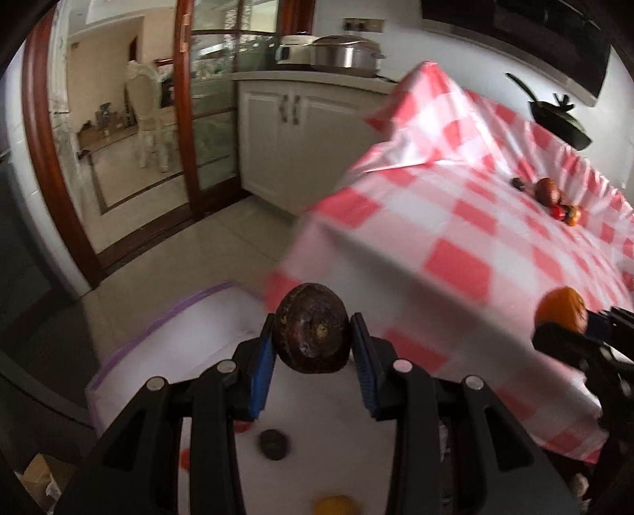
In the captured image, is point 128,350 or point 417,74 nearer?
point 128,350

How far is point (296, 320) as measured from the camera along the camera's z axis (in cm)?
10.1

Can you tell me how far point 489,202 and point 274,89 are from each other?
3.117 feet

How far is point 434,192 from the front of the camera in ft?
0.82

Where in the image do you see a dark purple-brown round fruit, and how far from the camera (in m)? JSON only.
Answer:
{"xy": [313, 329], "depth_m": 0.102}

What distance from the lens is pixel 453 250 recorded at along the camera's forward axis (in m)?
0.17

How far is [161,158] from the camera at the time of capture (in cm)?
179.1

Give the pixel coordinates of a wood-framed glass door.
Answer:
(190, 111)

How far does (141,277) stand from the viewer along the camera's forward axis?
0.96m

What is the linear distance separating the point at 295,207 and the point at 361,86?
0.66 meters

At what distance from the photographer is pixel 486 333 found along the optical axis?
0.426ft

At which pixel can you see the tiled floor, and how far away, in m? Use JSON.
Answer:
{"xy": [190, 242], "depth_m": 1.157}

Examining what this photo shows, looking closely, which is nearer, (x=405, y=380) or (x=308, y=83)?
(x=405, y=380)

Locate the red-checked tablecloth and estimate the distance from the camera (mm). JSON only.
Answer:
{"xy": [476, 238], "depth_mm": 194}

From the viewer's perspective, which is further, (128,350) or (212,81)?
(212,81)

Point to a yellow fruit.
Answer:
(333, 505)

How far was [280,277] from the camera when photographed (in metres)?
0.19

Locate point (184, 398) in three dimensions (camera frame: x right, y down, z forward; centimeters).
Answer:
(-4.3, 4.5, 6.2)

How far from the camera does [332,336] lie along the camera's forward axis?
0.10 m

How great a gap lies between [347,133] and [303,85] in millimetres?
267

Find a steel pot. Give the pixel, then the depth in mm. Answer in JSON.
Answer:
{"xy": [345, 56], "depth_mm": 728}

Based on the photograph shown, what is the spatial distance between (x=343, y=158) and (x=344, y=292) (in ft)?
2.51

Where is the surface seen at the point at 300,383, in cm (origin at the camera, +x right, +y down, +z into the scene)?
(-2.0, 16.5, 29.6)
